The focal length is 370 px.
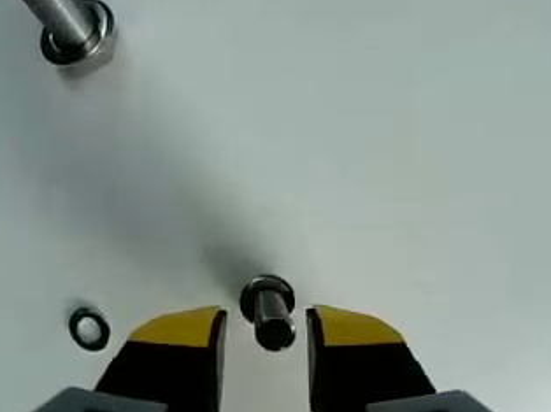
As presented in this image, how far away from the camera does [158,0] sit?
0.504ft

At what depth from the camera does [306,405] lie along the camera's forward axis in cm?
14.0

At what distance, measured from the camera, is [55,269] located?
0.453 feet

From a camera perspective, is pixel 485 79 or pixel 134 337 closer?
pixel 134 337

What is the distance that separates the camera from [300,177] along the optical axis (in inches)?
5.87

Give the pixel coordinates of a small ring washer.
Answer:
[88,328]

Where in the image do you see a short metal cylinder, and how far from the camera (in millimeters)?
(267, 309), 116 millimeters

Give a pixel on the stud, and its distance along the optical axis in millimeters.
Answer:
[62, 11], 109 millimeters

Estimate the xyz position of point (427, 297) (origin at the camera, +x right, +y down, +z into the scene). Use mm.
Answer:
(65, 41, 147)

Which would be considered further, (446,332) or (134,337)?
(446,332)

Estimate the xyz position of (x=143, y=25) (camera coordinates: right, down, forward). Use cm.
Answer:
(-6.3, -8.4, 15.2)

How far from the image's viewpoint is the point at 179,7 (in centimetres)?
15.4

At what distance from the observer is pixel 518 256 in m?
0.152

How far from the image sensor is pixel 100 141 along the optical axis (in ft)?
0.476

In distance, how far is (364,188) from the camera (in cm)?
15.0

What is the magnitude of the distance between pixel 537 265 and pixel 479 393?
0.069 metres

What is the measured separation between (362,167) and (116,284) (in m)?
0.112

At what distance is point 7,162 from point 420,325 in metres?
0.200

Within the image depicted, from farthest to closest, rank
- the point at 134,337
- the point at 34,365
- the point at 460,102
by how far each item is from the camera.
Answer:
the point at 460,102 → the point at 34,365 → the point at 134,337

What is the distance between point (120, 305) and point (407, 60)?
169 mm
